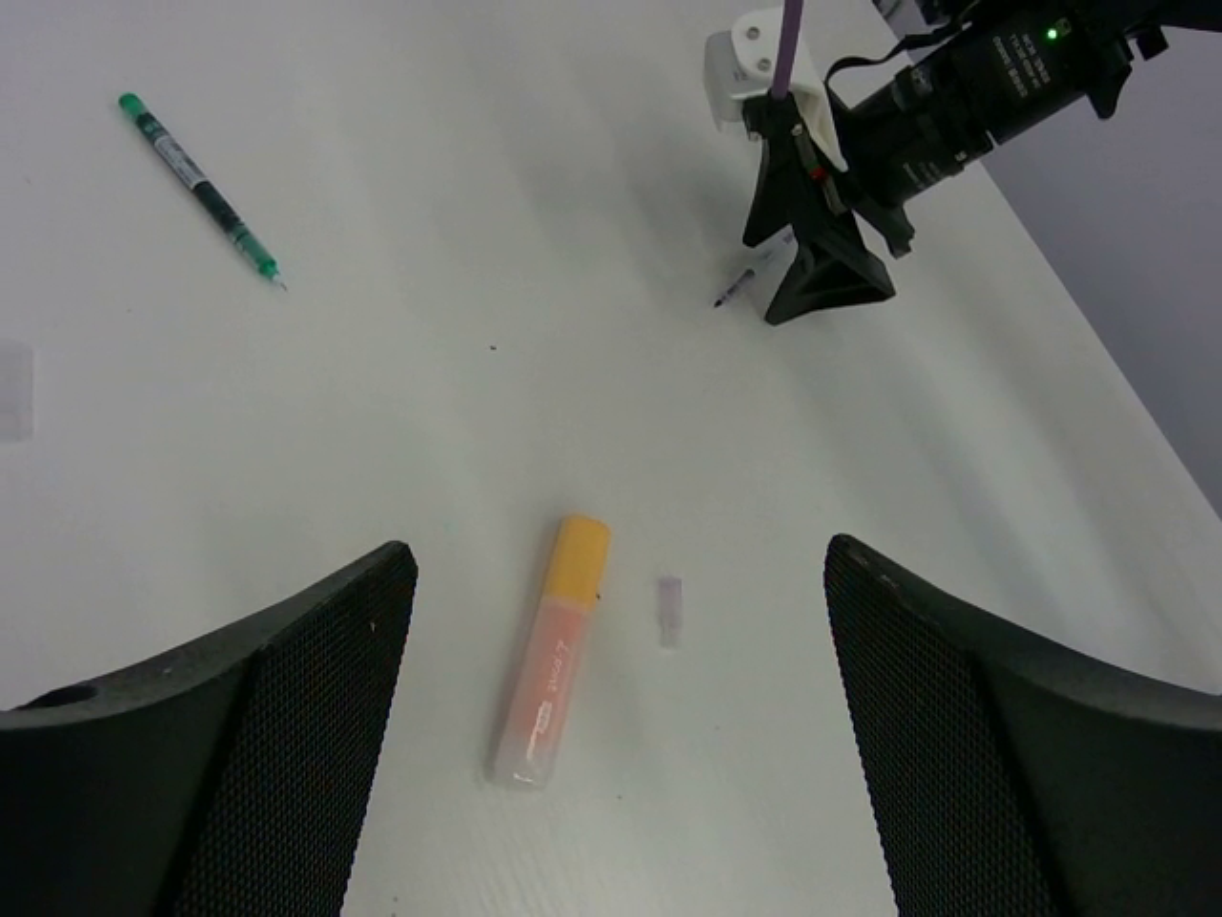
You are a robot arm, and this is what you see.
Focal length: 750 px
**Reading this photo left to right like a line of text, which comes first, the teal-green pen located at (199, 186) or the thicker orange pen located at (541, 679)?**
the teal-green pen

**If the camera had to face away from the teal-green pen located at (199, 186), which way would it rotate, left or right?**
right

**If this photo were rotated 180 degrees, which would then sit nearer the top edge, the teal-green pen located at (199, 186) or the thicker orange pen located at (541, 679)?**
the thicker orange pen

